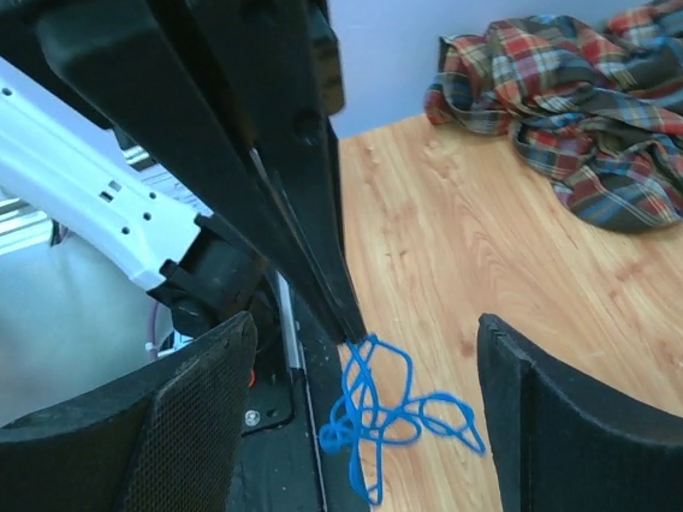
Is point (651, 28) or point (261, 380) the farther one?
point (651, 28)

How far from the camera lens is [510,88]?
53.9cm

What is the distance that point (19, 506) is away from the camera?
2.27 inches

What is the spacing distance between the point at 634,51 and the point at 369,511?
0.524m

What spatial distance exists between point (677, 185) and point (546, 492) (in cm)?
50.7

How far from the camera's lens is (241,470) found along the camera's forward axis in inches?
17.54

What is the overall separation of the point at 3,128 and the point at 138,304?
28.7 centimetres

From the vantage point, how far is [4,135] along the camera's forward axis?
13.86 inches

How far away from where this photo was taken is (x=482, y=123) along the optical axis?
595 mm

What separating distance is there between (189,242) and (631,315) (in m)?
0.375

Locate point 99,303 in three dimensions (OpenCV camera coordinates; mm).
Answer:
(-278, 55, 624)

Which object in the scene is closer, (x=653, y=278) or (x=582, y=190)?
(x=653, y=278)

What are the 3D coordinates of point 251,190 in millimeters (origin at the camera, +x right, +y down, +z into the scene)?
(-23, -17, 138)

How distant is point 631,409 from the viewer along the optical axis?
3.01 inches

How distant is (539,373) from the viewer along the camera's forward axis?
3.68 inches

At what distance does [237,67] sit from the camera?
0.374 ft

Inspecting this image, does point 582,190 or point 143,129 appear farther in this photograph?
point 582,190
